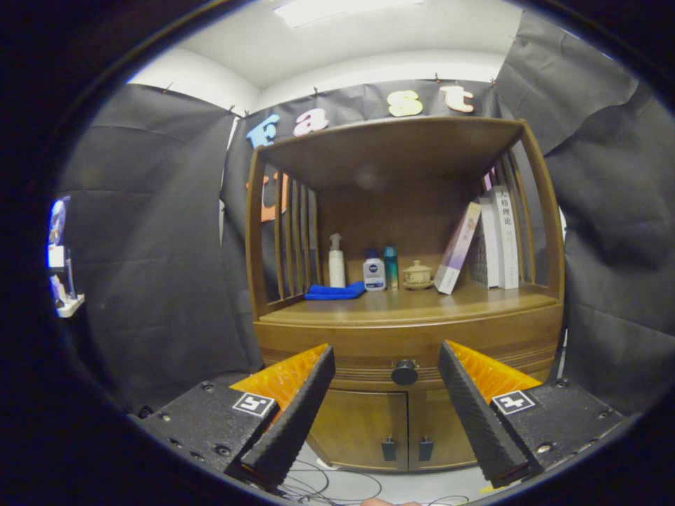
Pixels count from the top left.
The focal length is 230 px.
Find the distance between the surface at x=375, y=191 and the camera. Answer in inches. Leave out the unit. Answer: 26.4
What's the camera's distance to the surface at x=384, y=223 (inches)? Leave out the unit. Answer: 26.1
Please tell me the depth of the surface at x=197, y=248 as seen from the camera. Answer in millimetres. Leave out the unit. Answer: 964
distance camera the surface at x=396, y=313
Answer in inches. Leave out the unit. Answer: 13.9
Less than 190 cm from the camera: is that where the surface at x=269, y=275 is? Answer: yep
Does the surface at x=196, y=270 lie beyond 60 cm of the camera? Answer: yep
